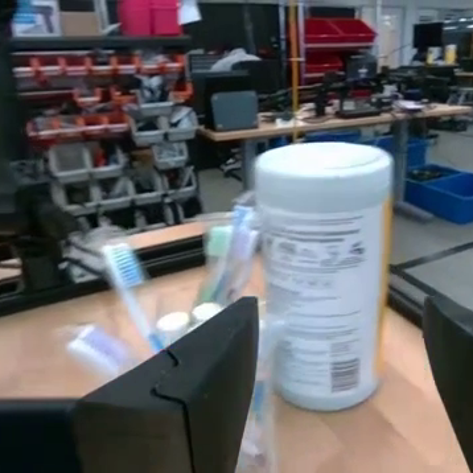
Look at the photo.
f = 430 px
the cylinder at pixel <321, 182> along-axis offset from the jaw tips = 185 mm.
